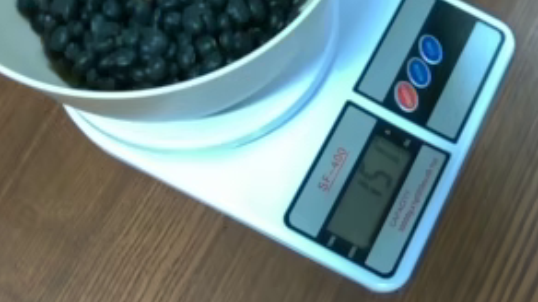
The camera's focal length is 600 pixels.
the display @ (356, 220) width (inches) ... 0.8
